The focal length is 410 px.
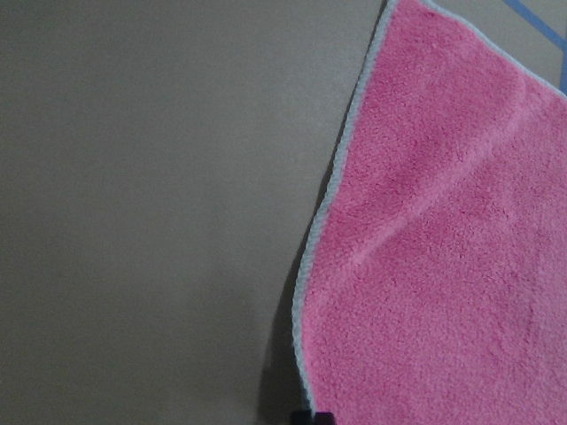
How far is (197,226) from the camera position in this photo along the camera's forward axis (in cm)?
16.4

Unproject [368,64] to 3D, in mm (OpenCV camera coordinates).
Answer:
(44, -77, 212)

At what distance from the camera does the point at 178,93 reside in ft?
0.555

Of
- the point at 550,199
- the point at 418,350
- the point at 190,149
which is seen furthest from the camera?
the point at 550,199

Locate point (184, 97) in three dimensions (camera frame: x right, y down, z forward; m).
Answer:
(-0.041, -0.048, 0.170)

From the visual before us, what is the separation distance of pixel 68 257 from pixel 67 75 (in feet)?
0.221

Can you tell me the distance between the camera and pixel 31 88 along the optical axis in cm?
14.7

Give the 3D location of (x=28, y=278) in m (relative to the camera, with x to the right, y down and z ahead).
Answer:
(-0.086, 0.022, 0.138)

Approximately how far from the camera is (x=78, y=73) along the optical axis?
154 mm

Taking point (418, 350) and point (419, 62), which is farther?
point (419, 62)

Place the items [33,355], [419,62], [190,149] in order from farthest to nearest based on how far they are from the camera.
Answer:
1. [419,62]
2. [190,149]
3. [33,355]

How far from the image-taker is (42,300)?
0.455 ft

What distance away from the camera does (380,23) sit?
0.219m

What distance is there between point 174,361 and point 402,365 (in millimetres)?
103

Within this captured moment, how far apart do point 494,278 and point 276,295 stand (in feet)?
0.412

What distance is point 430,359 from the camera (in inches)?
7.71

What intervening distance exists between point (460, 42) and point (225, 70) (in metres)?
0.147

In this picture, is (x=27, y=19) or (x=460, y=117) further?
(x=460, y=117)

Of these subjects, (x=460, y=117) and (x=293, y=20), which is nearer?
(x=293, y=20)

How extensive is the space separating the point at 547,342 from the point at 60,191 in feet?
0.834

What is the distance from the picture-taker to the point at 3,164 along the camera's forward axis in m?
0.140

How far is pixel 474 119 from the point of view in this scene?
232mm

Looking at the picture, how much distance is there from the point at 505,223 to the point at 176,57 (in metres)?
0.192
